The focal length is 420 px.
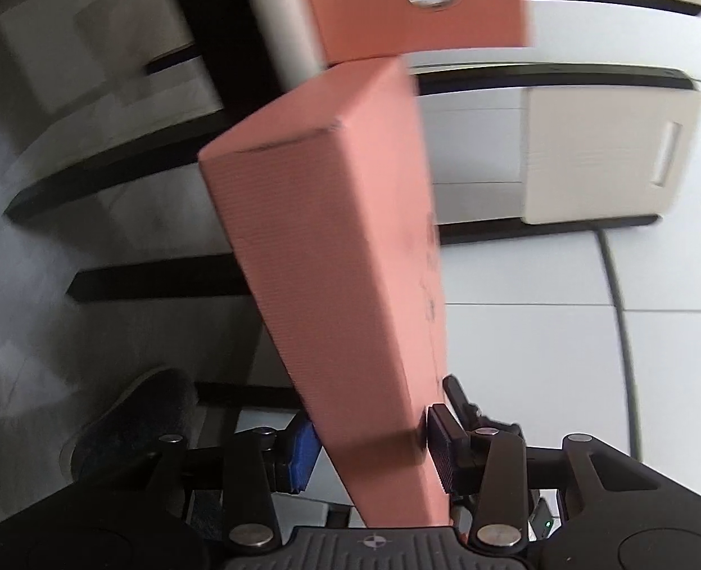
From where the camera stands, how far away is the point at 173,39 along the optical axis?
61.4cm

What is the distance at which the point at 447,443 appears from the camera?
0.110 m

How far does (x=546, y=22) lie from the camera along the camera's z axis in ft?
3.472

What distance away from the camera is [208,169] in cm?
7.6

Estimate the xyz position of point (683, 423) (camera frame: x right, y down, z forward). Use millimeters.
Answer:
(532, 214, 491)

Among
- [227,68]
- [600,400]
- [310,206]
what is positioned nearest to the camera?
[310,206]

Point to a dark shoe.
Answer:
(137,418)

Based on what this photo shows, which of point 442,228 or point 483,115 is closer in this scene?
point 442,228

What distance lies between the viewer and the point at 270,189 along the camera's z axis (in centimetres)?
7.8

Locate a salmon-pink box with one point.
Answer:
(343,284)

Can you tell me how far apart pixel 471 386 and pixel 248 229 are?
1.979 ft

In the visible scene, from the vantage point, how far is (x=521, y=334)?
65.4 cm

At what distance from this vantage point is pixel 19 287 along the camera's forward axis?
0.374 meters

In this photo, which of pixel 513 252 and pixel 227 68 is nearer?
pixel 227 68

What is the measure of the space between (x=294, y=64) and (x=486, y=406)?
0.552 metres

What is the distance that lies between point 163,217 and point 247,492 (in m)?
0.637

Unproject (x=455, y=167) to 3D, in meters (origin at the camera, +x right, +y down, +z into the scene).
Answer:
(0.245, -0.280, 0.957)

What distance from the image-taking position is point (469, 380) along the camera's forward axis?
24.82 inches

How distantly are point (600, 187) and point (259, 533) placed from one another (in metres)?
0.778
